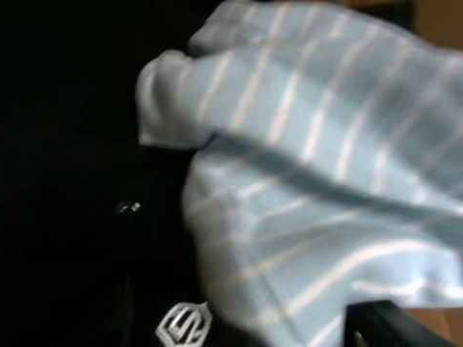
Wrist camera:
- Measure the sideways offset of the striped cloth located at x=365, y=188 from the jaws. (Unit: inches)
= 1.5 to the right
